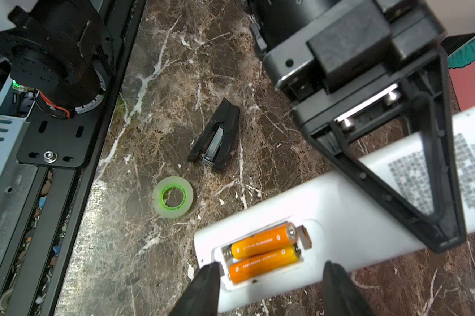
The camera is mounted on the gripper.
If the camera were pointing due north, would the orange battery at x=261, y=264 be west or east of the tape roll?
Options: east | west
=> east
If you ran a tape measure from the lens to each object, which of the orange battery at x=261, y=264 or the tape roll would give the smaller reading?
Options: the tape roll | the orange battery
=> the orange battery
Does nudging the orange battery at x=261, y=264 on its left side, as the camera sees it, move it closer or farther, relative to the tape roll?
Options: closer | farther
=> farther
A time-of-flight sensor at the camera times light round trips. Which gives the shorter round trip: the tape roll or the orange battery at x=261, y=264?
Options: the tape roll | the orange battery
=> the orange battery
